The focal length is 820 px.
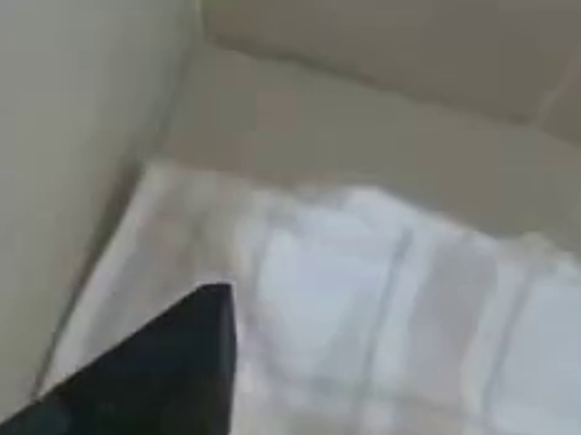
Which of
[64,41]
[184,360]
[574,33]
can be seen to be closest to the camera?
[184,360]

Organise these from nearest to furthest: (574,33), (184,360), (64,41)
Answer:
(184,360), (64,41), (574,33)

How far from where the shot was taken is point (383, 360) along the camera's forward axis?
0.292 meters

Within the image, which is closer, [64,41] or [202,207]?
[64,41]

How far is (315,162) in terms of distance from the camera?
1.048 ft

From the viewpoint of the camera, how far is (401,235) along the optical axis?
1.009 ft

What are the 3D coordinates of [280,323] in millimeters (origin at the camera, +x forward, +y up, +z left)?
(296, -38, 3)

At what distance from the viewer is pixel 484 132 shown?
329mm

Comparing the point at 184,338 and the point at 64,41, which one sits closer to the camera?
the point at 184,338

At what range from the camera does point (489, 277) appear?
11.95 inches

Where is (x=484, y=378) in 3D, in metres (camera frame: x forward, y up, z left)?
(0.291, -0.057, -0.070)

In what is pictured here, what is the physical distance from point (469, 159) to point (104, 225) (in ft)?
0.470

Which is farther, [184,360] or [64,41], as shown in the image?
[64,41]

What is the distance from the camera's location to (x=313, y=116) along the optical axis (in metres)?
0.327

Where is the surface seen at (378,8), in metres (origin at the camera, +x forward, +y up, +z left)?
(0.290, 0.075, -0.032)

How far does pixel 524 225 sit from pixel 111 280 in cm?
15.8

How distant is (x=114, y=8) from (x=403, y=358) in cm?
15.4

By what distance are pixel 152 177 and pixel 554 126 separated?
0.527ft

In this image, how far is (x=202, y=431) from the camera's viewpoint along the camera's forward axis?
0.294 feet

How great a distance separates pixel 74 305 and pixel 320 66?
13.2 cm

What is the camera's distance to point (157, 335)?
91mm

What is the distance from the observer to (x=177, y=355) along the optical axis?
0.276 ft

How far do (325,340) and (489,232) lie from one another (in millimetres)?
78
